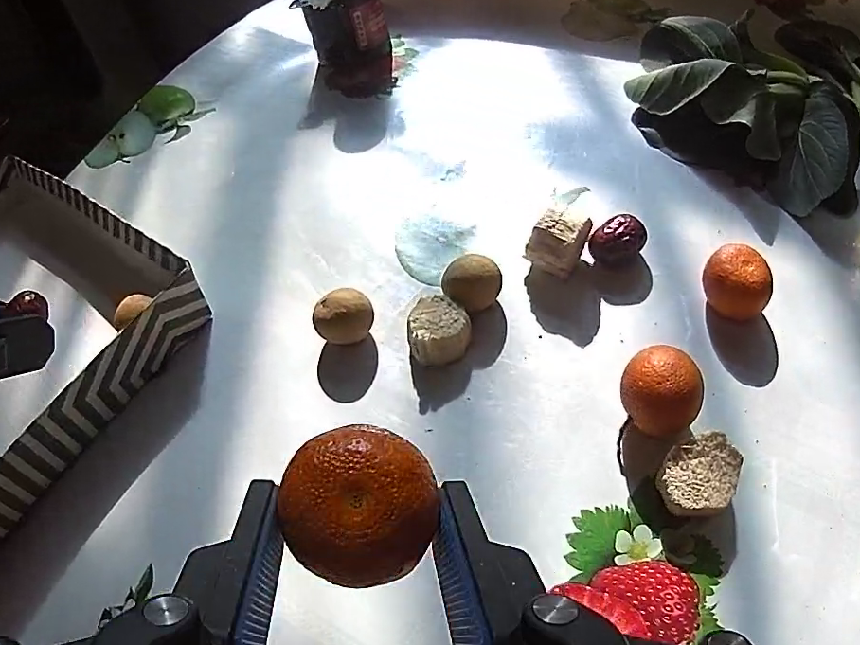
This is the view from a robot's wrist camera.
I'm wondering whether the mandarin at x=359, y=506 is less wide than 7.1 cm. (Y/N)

Y

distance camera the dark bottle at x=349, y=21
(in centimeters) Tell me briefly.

36 cm, roughly.

